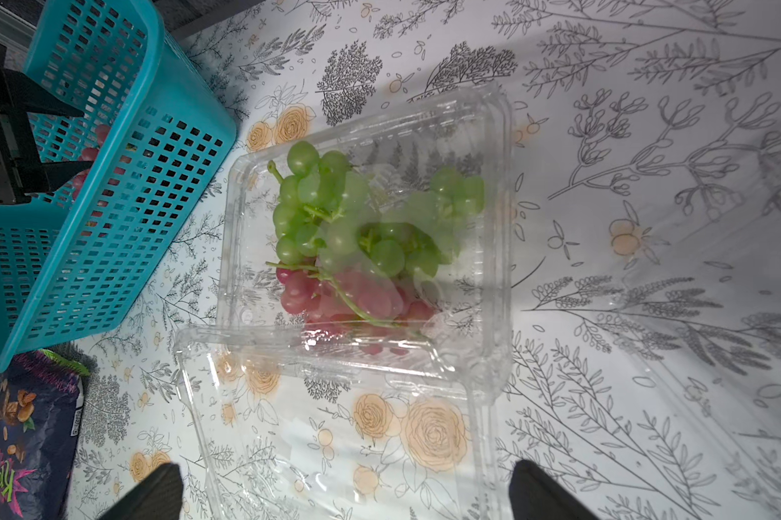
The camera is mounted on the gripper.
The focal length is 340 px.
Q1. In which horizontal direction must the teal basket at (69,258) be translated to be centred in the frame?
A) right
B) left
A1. A)

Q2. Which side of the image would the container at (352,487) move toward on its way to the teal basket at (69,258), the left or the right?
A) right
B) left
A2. B)

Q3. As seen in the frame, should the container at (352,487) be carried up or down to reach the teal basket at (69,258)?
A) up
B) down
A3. A)

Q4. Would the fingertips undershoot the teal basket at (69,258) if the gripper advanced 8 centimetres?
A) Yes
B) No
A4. A)

